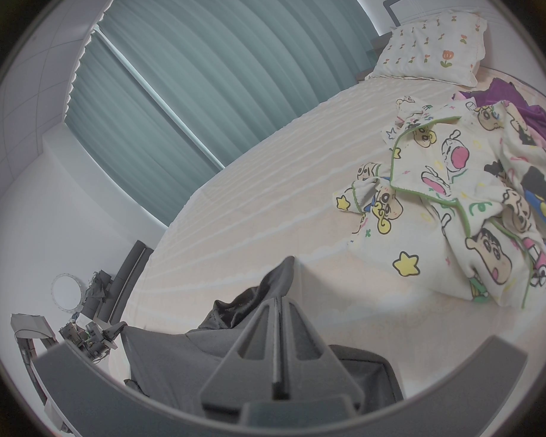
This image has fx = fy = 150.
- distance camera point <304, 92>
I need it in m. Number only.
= 0.992
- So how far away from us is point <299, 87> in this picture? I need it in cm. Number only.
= 96.7
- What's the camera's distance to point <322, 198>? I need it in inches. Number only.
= 9.6
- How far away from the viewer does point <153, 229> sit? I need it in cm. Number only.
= 206.0
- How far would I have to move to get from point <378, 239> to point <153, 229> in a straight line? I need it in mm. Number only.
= 2767
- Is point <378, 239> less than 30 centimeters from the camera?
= yes
